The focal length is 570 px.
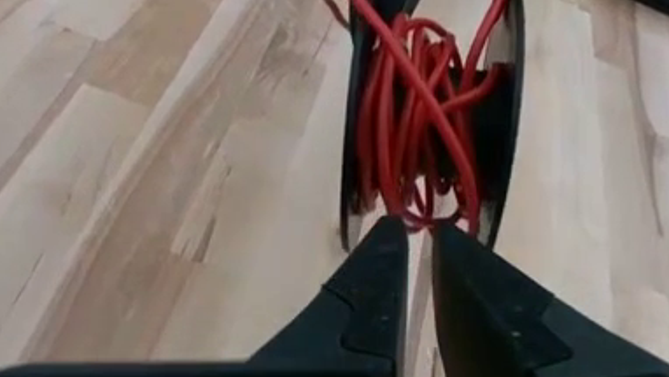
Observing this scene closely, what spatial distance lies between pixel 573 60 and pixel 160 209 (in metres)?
0.370

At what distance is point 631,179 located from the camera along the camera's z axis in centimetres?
42.2

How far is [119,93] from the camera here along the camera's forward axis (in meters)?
0.340

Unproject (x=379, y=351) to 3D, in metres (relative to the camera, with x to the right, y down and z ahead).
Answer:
(0.005, 0.017, 0.061)

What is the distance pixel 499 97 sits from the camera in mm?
125

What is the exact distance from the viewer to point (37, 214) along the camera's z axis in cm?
29.1

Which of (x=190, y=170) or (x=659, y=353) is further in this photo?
(x=659, y=353)

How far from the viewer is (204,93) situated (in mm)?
357

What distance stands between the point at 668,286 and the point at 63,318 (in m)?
0.366

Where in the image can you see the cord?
(408, 118)

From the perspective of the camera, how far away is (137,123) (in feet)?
1.091

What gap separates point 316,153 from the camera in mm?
356

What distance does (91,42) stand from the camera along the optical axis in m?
0.353

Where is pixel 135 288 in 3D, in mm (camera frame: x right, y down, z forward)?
(-96, 48, 286)

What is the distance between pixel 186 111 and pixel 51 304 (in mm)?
131

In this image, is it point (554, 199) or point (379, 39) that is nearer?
point (379, 39)

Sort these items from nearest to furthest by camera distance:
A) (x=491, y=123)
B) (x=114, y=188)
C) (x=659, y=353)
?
(x=491, y=123), (x=114, y=188), (x=659, y=353)

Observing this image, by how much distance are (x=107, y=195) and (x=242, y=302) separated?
3.59 inches
